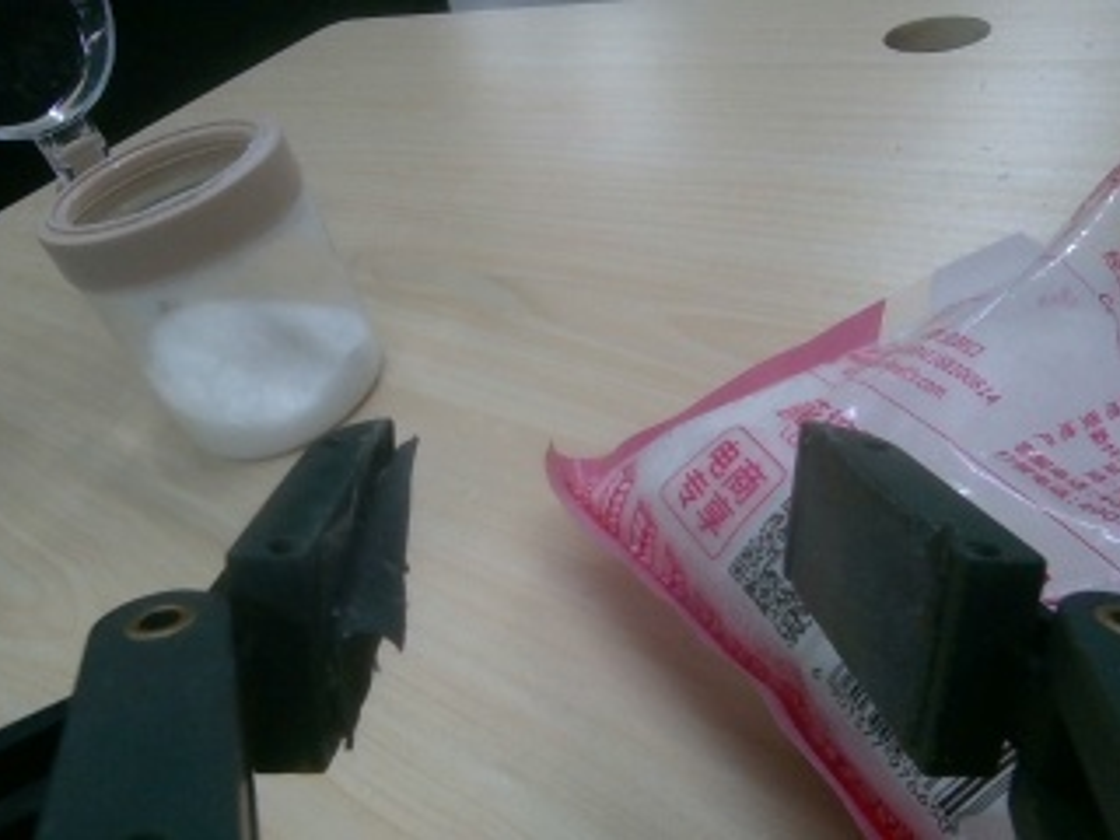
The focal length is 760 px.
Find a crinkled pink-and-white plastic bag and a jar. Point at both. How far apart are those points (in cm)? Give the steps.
Crinkled pink-and-white plastic bag: at (1069, 393), depth ≈ 13.7 cm
Jar: at (183, 232), depth ≈ 20.9 cm
Gap in the image plane ≈ 19.8 cm
Depth gap = 20.9 - 13.7 = 7.2 cm
Straight-line distance = √(gap in the image plane² + depth gap²) = √(19.8² + 7.2²) = 21.1 cm
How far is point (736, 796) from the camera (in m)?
0.155
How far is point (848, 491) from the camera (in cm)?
8.8
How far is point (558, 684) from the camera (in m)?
0.181
